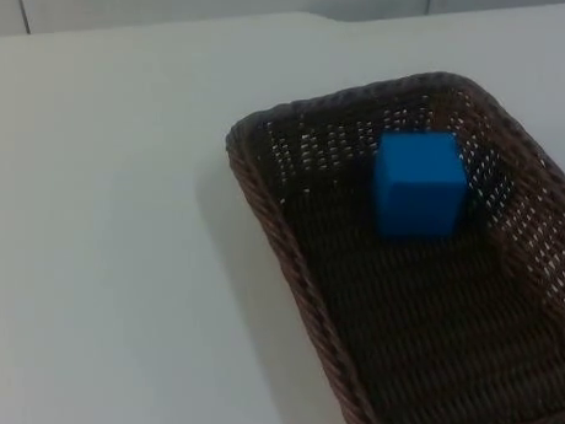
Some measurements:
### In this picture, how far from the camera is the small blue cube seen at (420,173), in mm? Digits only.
491

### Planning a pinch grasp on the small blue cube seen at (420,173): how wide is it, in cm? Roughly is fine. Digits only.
6

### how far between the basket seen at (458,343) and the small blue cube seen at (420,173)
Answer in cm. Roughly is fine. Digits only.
11

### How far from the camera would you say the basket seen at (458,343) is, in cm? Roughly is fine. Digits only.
47

